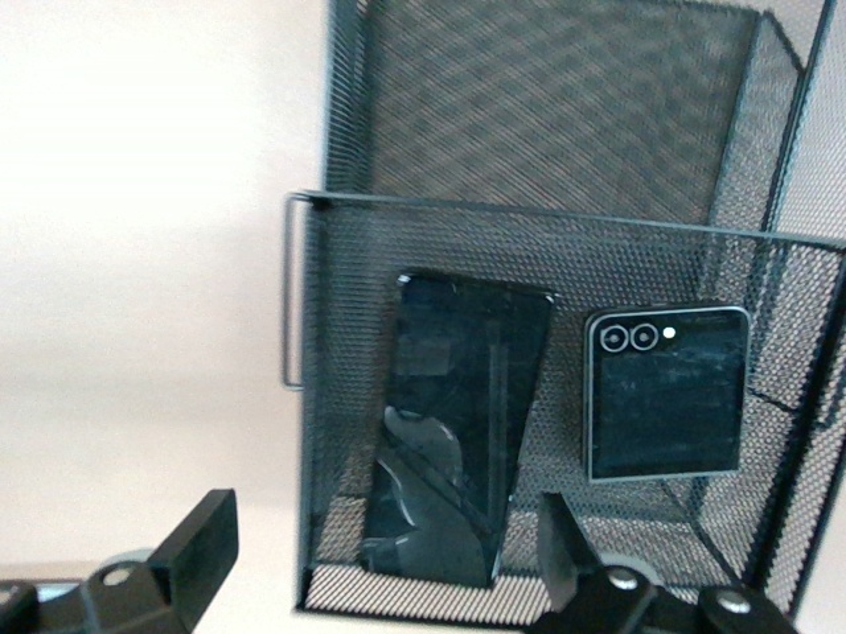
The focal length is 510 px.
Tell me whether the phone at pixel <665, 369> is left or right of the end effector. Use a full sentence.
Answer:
The side of the gripper that the phone at pixel <665, 369> is on is the right.
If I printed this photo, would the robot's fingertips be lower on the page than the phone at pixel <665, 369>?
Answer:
Yes.
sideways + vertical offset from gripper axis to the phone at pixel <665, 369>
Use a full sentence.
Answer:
In the gripper's frame, pointing the fingers straight at the phone at pixel <665, 369> calls for a shift of 11.8 centimetres to the right and 3.0 centimetres up.
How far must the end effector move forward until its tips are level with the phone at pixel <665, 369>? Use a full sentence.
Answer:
The axial distance from the jaws to the phone at pixel <665, 369> is 6.6 centimetres.
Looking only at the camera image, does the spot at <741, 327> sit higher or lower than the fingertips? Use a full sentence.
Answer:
In the camera image, the spot at <741, 327> appears higher than the fingertips.
